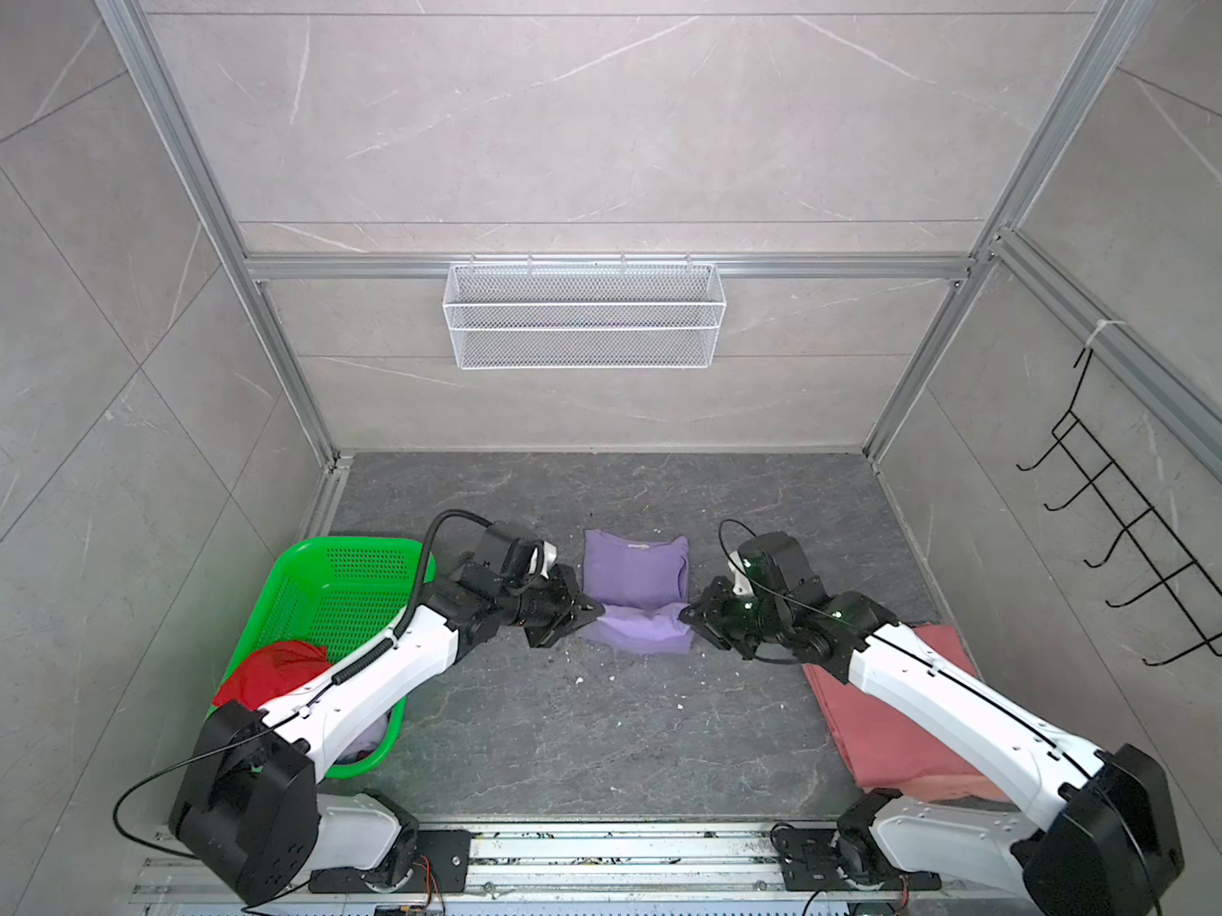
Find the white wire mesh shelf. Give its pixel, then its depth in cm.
(685, 317), 90.3 cm
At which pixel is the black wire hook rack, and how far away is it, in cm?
(1102, 472), 73.1 cm
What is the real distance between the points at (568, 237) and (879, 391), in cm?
69.4
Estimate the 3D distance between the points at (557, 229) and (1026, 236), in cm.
70.7
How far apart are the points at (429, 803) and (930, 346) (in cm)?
112.8
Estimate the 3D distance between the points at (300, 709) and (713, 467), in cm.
93.9
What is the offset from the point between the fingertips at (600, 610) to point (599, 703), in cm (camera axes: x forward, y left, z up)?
9.5, -0.3, -16.2
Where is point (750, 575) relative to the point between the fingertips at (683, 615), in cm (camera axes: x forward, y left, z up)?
-16.5, -4.5, 7.8
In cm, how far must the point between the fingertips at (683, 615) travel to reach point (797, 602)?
22.1
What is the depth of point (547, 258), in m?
0.928
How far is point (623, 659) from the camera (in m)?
0.932
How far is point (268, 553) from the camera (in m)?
1.046
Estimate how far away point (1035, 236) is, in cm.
85.0
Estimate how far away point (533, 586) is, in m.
0.709
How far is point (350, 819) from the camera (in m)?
0.556
